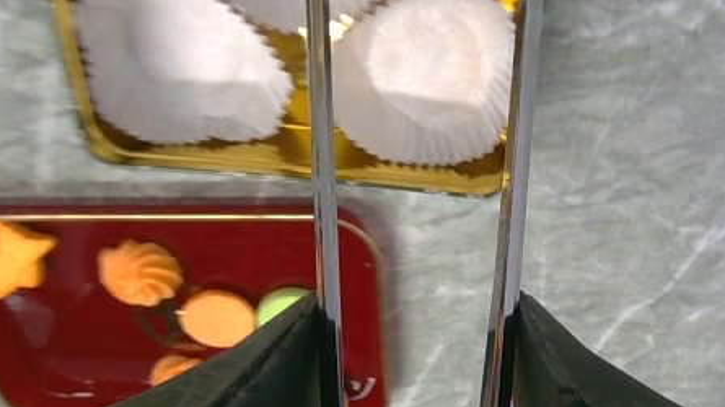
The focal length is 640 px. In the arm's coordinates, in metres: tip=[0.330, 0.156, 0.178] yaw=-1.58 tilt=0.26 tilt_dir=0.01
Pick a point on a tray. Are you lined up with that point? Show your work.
Tray: pixel (57, 370)
Going straight down, the gripper lands at: (434, 62)
Gap right in the picture ≈ -0.240 m
Gap up in the picture ≈ -0.201 m
Picture right, in the arm's axes = (cos(yaw), sin(yaw)) = (cos(-1.58), sin(-1.58)) = (-0.009, -1.000)
Picture up, in the arm's axes = (-sin(yaw), cos(yaw)) = (1.000, -0.009)
Move = gap right * picture right + gap up * picture up = -0.240 * (-0.009, -1.000) + (-0.201) * (1.000, -0.009) = (-0.199, 0.242) m
New position = tip + move = (0.330, 0.156) + (-0.199, 0.242) = (0.131, 0.398) m
Length of the move = sqrt((-0.199)^2 + 0.242^2) = 0.313 m
Lined up (within 0.02 m)? 0.313 >= 0.02, so no
